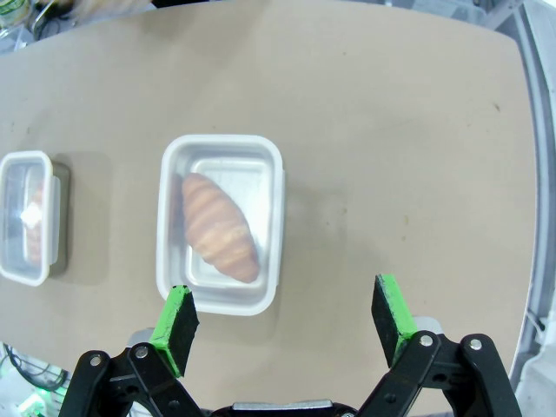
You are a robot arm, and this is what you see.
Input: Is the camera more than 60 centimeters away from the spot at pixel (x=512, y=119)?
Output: nope
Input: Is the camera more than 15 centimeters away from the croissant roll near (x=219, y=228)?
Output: yep
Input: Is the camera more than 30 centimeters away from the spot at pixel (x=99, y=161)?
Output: yep
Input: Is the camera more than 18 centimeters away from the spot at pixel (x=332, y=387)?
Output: yep
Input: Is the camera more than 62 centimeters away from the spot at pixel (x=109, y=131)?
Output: nope
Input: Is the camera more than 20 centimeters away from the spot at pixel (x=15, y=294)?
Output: yep
